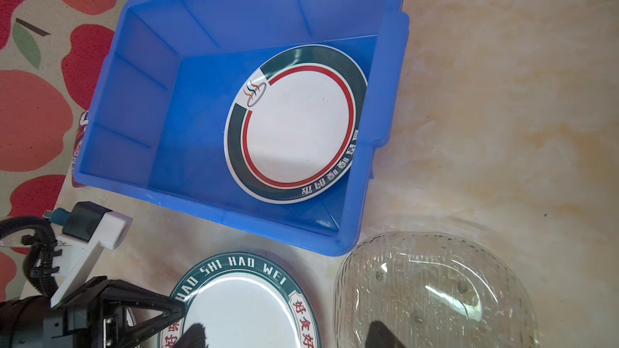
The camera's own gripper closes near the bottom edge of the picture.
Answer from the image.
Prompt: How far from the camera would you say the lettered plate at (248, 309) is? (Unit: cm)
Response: 27.2

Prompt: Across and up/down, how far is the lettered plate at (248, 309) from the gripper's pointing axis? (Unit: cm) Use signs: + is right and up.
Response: -4.1, -14.0

